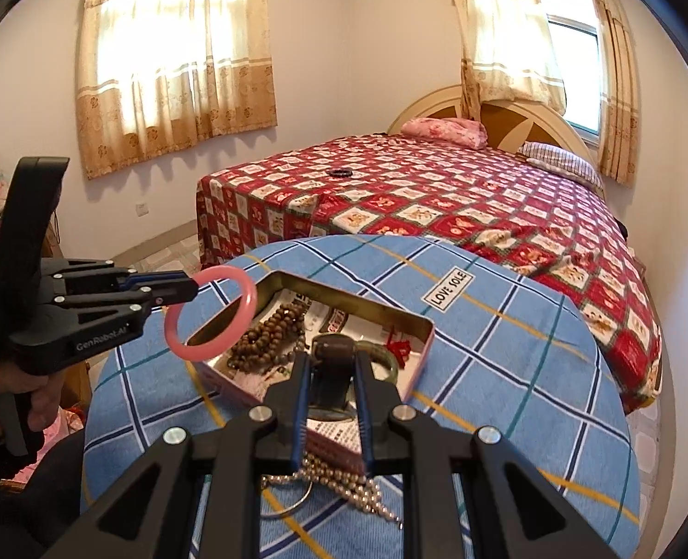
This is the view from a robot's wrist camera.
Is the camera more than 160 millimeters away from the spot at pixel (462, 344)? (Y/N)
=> Y
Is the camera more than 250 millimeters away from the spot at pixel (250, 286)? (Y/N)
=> N
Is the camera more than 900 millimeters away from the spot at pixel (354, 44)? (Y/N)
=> Y
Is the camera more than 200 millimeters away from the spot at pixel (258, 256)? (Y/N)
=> Y
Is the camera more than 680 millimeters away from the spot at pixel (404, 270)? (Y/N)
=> N
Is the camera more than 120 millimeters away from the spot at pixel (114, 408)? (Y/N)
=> Y
